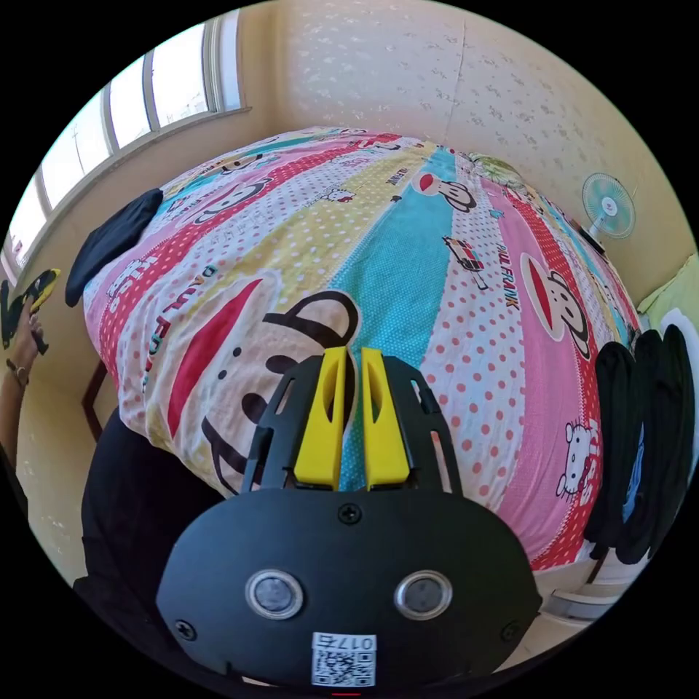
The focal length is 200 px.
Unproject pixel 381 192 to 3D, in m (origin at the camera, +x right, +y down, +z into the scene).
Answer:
(0.063, -0.292, 0.298)

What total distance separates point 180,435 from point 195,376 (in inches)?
1.88

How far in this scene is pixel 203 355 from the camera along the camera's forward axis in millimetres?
139

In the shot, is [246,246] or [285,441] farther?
[246,246]

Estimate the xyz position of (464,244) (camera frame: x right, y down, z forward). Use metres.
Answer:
(0.175, -0.165, 0.250)

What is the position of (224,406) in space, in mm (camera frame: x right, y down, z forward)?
(-85, 36, 124)

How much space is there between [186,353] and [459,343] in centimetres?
23.7

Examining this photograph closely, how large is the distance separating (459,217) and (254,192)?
38.6 cm

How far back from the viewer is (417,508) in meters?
0.044

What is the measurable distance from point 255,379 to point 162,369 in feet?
0.308

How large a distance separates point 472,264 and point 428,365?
0.179 m

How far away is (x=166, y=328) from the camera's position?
14.6cm

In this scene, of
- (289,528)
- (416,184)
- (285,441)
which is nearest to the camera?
(289,528)

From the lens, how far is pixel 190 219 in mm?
267

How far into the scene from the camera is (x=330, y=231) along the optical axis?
0.223m

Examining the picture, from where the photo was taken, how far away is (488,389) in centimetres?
14.6

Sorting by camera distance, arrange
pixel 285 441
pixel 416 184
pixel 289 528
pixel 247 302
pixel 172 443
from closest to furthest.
pixel 289 528
pixel 285 441
pixel 172 443
pixel 247 302
pixel 416 184

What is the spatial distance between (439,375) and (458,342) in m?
0.041

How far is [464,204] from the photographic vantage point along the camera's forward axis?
1.081 ft

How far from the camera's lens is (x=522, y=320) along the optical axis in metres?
0.187

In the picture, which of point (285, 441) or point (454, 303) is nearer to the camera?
point (285, 441)

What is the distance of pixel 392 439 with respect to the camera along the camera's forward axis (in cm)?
7.0

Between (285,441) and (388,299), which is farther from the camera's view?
(388,299)
